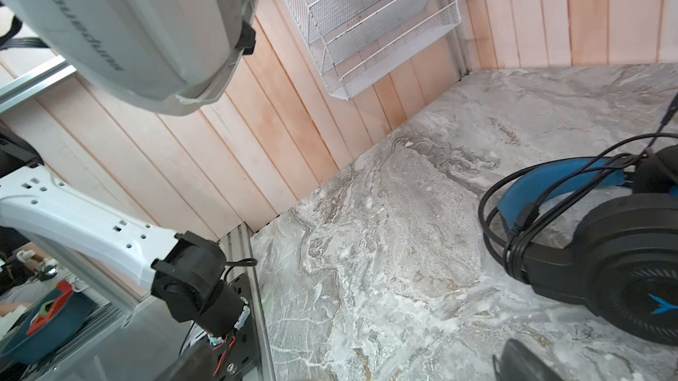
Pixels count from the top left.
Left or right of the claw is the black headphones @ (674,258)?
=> right
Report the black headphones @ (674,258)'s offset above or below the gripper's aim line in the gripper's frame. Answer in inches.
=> down: 1.1 inches
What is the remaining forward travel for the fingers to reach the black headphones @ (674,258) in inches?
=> ~3.0 inches
